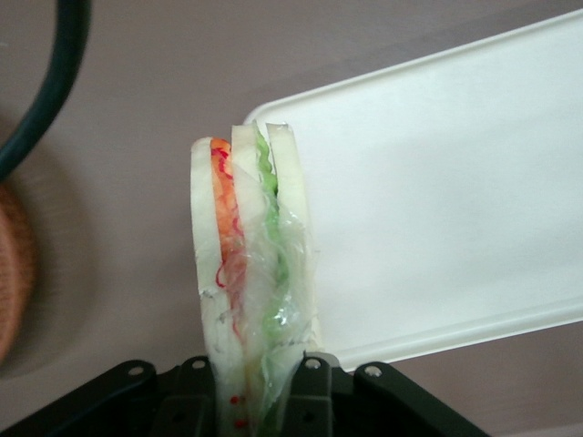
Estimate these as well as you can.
Please give distance of the round reddish-brown wicker basket at [14, 272] from the sandwich at [251, 265]. Tell me briefly.
=> Around 281 mm, point to point.
Is the cream tray at [456, 209] farther from the camera than the sandwich at [251, 265], or is it the other way around? Tell me briefly.
=> The cream tray, I'd say.
Give the 3D distance separating the cream tray at [456, 209] and the spot at [170, 247]. Tell me briefly.
=> Best guess: 273 mm.
Say the depth of the spot at [503, 50]. Tell me briefly.
=> The camera is 296 mm from the spot at [503, 50].
